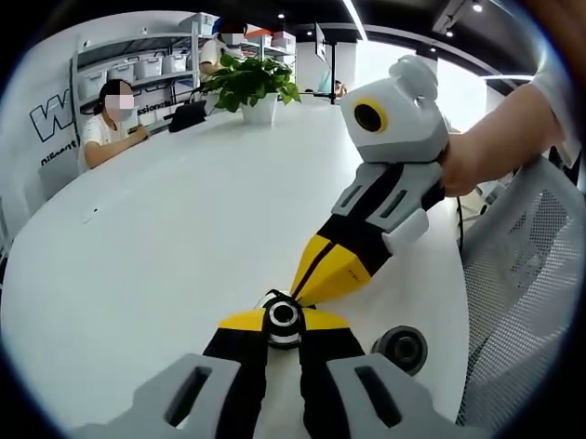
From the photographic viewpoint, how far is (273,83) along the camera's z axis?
578 millimetres

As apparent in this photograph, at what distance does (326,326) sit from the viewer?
0.08 m

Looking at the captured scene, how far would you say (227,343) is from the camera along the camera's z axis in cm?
6.8

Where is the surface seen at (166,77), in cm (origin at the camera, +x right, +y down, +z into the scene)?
(-131.5, -148.1, 132.6)

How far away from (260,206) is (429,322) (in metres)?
0.23

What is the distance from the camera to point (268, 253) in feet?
0.63

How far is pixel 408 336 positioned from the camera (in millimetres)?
103

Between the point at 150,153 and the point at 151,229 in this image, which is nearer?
the point at 151,229

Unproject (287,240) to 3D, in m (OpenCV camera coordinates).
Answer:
(-0.005, 0.022, 0.206)

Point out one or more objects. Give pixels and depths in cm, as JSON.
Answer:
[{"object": "metal wheel", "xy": [284, 313], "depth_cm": 12.2}]

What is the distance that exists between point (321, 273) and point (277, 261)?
0.07 m

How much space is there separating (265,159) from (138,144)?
0.76 meters

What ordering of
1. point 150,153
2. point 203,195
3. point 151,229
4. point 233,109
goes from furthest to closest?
point 233,109
point 150,153
point 203,195
point 151,229

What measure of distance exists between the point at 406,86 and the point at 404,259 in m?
0.17

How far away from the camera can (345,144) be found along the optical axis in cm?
48.8

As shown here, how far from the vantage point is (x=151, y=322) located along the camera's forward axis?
12.0 centimetres

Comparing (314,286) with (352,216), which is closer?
(314,286)

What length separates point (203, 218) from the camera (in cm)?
23.4
